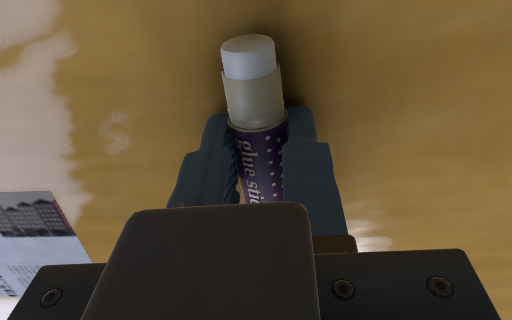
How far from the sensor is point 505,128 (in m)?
0.15

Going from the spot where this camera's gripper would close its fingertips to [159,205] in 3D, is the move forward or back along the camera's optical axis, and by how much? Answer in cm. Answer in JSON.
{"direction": "forward", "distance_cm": 3.6}

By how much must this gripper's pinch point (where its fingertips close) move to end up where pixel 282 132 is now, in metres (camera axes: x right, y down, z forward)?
(0.008, 0.000, -0.021)

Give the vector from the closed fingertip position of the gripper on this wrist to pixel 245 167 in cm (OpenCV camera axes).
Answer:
(-0.7, 1.4, -1.3)

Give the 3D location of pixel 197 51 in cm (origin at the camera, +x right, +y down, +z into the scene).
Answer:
(-2.4, -4.4, 13.9)

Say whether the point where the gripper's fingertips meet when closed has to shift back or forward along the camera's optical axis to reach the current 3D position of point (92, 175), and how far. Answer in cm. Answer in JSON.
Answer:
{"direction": "forward", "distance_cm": 2.4}

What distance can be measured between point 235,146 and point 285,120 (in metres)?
0.02

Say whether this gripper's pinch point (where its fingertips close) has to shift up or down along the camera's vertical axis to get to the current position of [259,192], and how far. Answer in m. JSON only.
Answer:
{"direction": "down", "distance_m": 0.026}

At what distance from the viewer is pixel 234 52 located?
11.7 centimetres

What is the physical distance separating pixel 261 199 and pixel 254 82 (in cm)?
5.6

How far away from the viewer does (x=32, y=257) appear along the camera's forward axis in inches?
8.99

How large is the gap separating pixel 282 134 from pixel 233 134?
2.0cm

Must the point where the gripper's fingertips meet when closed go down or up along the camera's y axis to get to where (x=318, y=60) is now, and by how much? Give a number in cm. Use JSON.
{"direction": "up", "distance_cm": 2.9}

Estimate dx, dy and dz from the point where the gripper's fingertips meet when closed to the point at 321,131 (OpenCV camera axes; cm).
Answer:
(2.8, -0.2, 0.1)

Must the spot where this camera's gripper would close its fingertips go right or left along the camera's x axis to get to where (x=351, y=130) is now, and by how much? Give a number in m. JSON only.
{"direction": "right", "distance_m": 0.041}

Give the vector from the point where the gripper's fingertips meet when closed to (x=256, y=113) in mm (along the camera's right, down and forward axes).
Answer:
(-3, -6, -30)

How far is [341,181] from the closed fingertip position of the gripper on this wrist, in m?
0.05

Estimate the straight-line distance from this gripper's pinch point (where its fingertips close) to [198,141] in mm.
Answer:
32

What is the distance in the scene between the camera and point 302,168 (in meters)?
0.11

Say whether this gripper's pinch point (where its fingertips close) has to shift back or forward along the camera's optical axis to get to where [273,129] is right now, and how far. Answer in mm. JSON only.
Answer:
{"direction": "back", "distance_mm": 25}
